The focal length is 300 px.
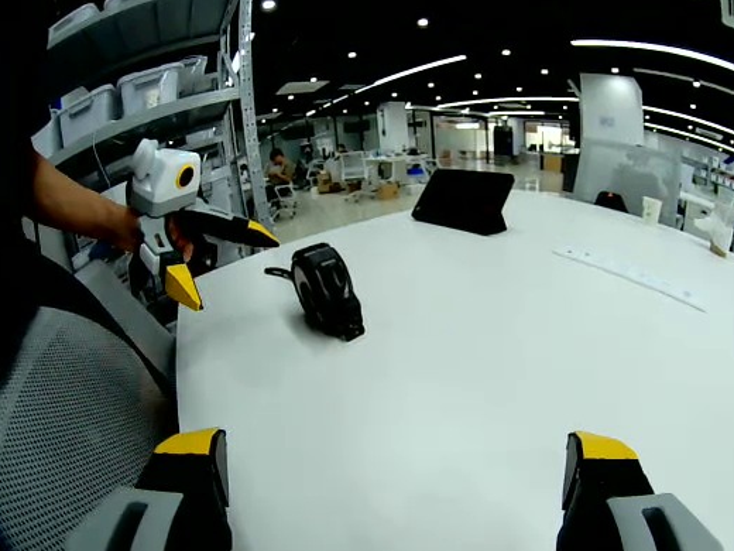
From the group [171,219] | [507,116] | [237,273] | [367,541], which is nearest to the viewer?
[367,541]

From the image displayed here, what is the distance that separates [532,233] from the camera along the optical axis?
21.55 inches

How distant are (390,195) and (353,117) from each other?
2.18m

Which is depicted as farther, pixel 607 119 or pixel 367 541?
pixel 607 119

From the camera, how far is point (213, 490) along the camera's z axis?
0.214 feet

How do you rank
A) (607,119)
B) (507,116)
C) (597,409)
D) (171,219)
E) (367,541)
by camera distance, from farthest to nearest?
(507,116) → (607,119) → (171,219) → (597,409) → (367,541)

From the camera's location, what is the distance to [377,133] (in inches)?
207.13

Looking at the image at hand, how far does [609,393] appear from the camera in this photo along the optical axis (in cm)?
17.6

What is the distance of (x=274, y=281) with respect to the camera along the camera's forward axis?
1.517 ft

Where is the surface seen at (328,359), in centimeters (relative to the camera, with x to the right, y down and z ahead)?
(-3.8, 8.0, 27.6)

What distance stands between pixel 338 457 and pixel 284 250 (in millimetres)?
480

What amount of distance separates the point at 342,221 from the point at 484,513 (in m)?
3.35

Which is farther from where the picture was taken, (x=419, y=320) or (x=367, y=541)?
(x=419, y=320)

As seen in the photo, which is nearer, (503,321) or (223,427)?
(223,427)

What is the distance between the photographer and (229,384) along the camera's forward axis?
253 millimetres

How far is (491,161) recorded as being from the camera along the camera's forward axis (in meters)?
4.72

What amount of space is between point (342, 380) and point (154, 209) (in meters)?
0.25

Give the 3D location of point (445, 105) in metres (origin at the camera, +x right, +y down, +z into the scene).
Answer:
(1.403, -3.259, 4.886)

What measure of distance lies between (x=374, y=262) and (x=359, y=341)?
205 mm

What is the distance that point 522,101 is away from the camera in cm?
440.4

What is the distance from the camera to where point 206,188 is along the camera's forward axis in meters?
1.00

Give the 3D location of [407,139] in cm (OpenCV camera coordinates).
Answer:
(69.7, -254.0, 511.9)

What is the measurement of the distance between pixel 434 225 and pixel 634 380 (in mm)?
520
